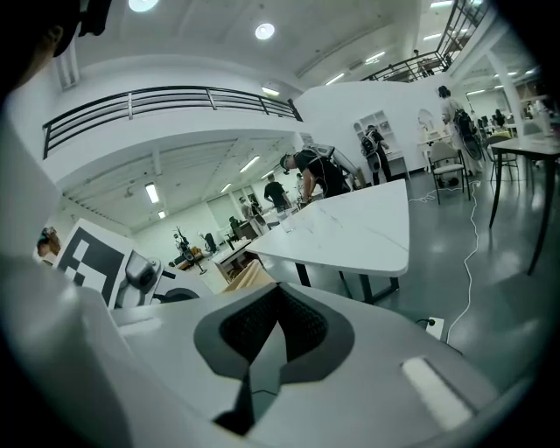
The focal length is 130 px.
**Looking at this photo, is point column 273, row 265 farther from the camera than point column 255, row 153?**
no

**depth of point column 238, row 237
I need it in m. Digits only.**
5.00

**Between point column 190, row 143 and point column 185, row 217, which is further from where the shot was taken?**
point column 185, row 217

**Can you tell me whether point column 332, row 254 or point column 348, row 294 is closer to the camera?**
point column 332, row 254

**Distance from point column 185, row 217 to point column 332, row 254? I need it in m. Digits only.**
6.41

